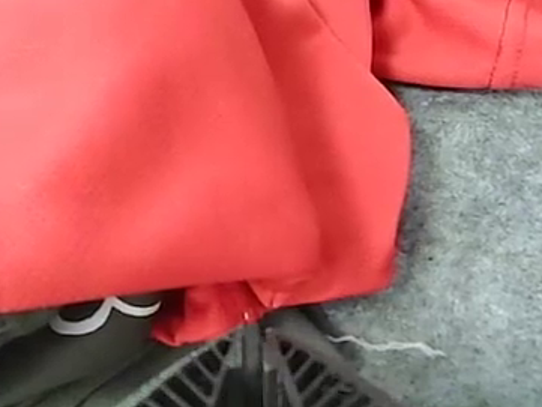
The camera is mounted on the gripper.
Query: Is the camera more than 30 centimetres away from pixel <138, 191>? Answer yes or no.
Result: No
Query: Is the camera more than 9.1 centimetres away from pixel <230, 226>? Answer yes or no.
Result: Yes
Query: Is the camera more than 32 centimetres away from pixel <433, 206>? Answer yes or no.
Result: No
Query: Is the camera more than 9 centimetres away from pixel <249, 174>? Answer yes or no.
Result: Yes
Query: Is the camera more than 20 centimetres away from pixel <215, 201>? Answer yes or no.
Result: No
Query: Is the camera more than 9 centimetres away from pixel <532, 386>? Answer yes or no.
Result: Yes
